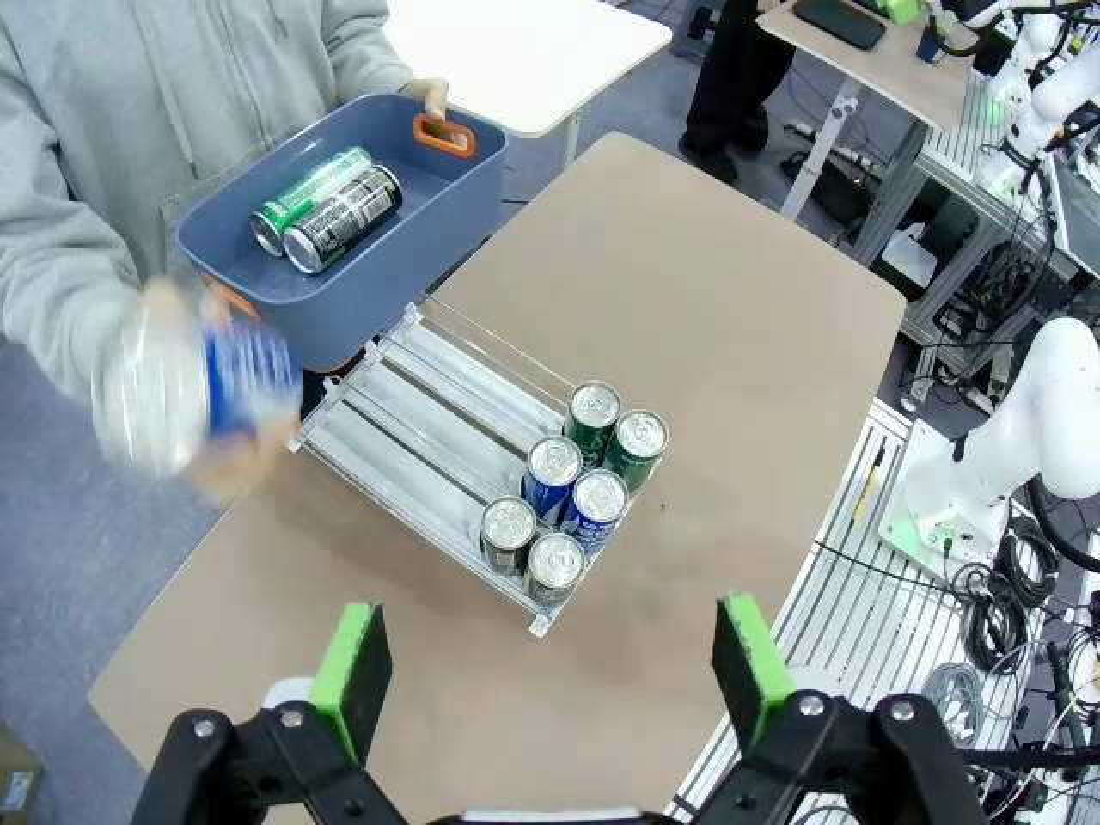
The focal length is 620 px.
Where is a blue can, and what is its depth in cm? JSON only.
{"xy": [556, 463], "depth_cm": 57.5}
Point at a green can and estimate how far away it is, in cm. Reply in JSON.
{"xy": [299, 198], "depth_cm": 53.6}
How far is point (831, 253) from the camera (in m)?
0.945
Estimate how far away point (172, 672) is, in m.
0.566
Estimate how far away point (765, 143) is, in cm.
249.6
